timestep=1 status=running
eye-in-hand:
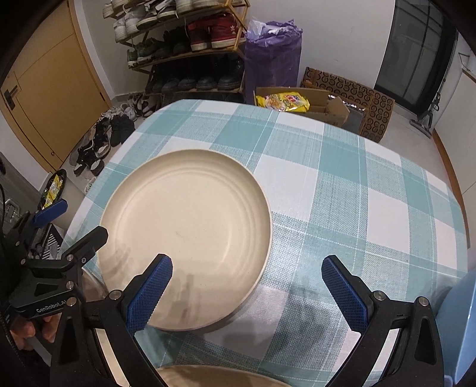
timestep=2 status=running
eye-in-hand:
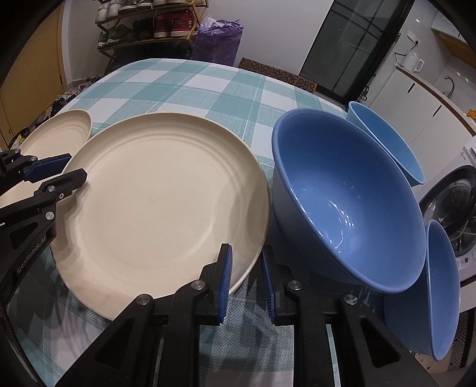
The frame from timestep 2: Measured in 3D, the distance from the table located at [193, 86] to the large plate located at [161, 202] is 256 mm.
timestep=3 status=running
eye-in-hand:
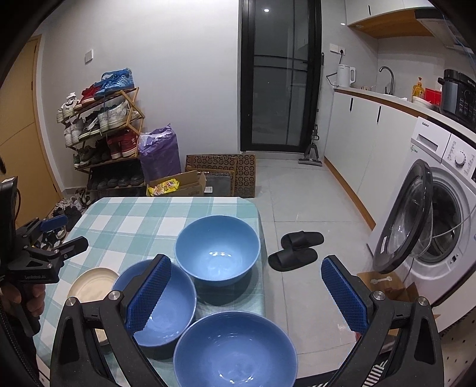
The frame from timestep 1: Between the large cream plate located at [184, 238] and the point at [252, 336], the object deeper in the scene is the large cream plate located at [184, 238].
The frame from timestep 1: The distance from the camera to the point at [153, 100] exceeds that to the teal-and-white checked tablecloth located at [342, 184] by 767 mm.
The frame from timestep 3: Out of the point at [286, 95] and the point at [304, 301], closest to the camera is the point at [304, 301].
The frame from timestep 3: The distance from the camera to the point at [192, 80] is 907 mm.
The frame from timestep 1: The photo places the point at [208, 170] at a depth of 204 mm.
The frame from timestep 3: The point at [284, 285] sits 820 mm from the camera.
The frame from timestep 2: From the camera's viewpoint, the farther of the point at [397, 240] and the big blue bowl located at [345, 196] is the big blue bowl located at [345, 196].
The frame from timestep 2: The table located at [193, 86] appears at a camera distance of 277 mm.
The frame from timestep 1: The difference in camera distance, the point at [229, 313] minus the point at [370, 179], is -82 mm.
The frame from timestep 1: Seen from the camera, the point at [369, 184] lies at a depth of 203 mm.
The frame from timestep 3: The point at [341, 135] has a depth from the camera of 1455 mm.
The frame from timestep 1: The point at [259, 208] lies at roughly 173 mm from the camera.
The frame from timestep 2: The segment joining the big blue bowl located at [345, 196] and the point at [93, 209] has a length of 258 mm.
